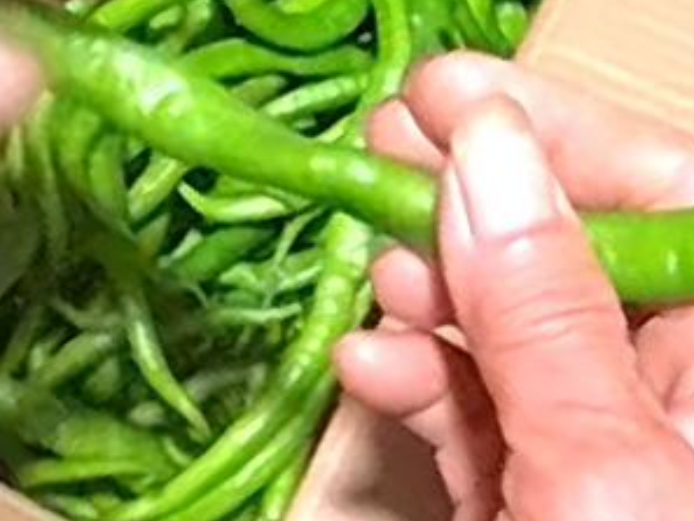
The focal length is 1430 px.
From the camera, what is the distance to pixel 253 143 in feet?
0.782

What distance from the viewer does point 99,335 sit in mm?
437

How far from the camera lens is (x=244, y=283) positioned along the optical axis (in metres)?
0.472

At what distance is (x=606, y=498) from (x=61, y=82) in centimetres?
11.8

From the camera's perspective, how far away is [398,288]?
0.240 metres

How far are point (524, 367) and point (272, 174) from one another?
5.9 cm

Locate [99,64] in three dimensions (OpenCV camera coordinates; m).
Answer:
(-0.042, -0.033, 0.243)

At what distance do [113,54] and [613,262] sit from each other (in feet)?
0.300

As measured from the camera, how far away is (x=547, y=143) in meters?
0.227

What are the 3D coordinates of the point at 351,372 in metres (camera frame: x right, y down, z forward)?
(0.001, 0.019, 0.238)

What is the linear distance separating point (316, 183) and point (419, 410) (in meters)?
0.045

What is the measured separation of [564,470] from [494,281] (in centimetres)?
3.2

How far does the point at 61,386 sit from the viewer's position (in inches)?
17.39

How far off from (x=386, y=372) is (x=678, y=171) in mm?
58

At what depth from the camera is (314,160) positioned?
0.770 feet

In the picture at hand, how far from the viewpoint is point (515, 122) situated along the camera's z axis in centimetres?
21.6

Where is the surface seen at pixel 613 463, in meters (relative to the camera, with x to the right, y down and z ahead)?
(0.034, 0.026, 0.186)

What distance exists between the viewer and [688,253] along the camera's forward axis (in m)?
0.213
